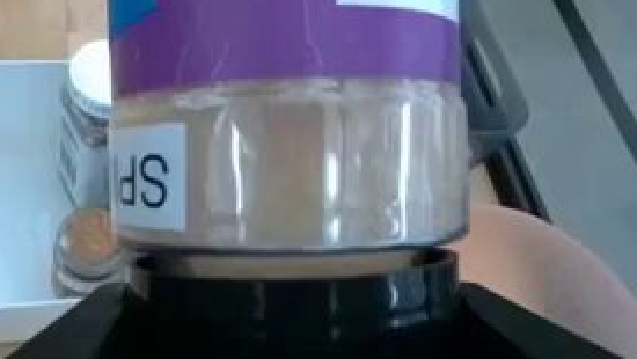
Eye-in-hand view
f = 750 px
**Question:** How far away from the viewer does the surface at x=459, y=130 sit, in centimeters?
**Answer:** 9.6 cm

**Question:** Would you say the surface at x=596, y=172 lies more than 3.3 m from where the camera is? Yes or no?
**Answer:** No

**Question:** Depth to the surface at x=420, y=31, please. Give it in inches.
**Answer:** 3.5 in

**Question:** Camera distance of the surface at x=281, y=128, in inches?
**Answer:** 3.3 in

